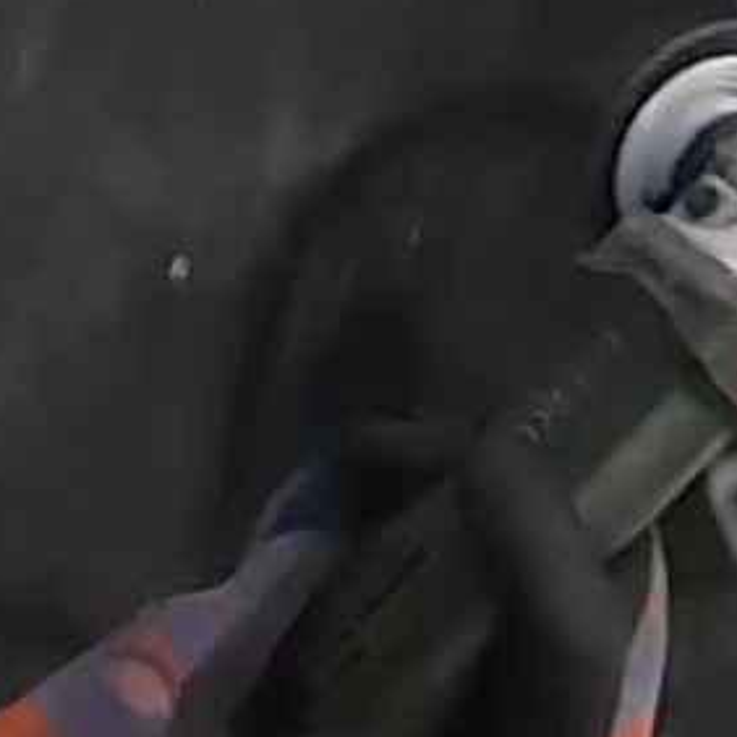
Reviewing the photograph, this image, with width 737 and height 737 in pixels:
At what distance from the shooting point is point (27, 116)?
1462 millimetres

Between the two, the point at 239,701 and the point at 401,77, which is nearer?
the point at 239,701

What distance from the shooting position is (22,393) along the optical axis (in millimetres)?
1468

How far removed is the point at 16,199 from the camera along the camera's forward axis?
1465 millimetres

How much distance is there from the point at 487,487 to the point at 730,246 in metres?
0.105

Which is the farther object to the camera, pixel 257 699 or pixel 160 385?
pixel 160 385

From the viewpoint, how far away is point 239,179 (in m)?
1.455

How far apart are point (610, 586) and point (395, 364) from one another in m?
0.944

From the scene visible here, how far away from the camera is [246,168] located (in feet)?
4.777

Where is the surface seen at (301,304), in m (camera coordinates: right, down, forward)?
(-0.060, -0.058, 1.445)

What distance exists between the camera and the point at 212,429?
1441 mm

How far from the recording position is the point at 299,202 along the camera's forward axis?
144.4 centimetres

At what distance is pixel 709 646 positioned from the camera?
1.512 metres

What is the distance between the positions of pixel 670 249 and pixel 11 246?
1.062m

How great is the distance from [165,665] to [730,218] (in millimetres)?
222

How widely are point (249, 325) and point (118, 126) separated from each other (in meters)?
0.223

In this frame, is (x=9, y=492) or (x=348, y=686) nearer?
(x=348, y=686)

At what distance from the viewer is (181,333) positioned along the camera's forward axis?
1.450 m

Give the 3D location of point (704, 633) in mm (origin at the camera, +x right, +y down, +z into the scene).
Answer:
(306, 241, 1519)

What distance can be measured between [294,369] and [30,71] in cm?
37.3

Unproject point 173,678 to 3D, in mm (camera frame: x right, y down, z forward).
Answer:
(-59, 93, 491)
